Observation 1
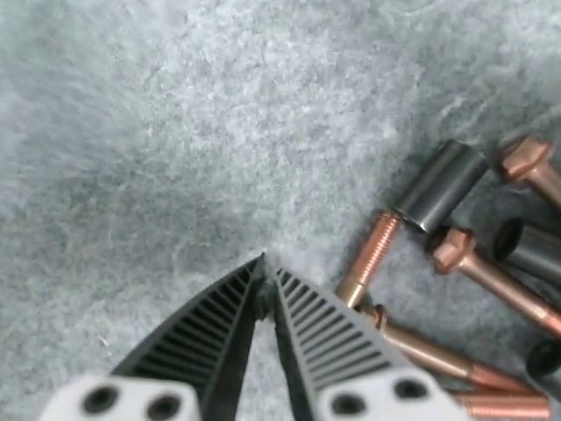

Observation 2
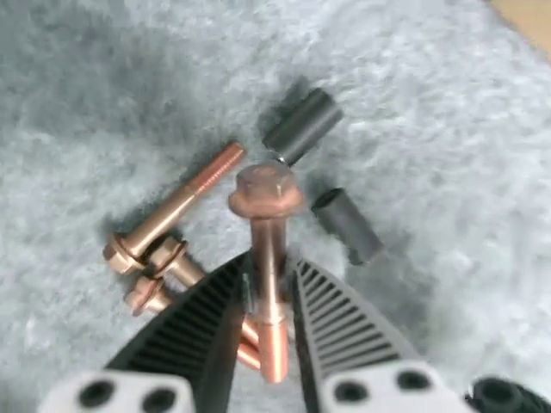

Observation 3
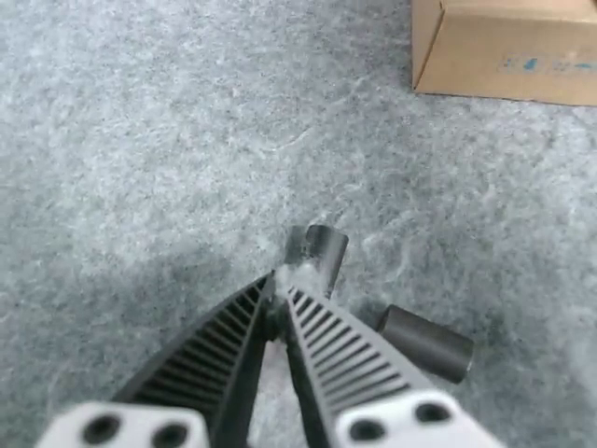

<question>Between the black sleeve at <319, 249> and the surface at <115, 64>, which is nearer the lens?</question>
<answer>the black sleeve at <319, 249></answer>
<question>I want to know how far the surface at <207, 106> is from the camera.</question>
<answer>about 21.1 centimetres</answer>
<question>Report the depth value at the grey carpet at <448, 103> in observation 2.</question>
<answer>about 18.5 centimetres</answer>
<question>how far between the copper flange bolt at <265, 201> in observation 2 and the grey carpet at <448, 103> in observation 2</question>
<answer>about 12.7 centimetres</answer>
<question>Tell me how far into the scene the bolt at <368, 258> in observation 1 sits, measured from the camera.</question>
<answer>about 14.9 centimetres</answer>
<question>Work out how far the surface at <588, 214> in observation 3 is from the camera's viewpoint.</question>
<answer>about 18.6 centimetres</answer>
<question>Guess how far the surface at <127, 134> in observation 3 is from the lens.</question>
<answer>about 20.6 centimetres</answer>
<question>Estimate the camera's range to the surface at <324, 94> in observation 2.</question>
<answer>about 16.3 centimetres</answer>
